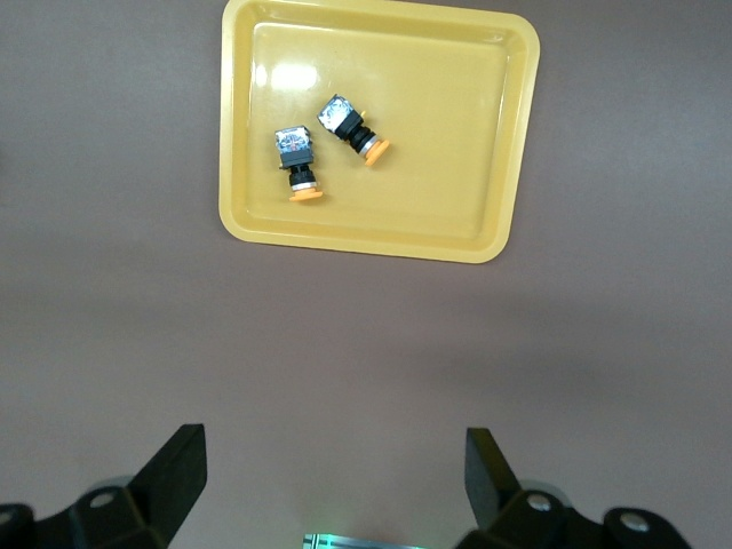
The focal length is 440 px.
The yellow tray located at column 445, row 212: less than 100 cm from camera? Yes
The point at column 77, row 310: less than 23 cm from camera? No
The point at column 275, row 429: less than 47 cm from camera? No
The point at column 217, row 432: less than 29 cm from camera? No
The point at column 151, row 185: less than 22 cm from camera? No
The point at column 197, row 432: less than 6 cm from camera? No
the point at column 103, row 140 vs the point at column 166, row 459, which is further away The point at column 103, row 140
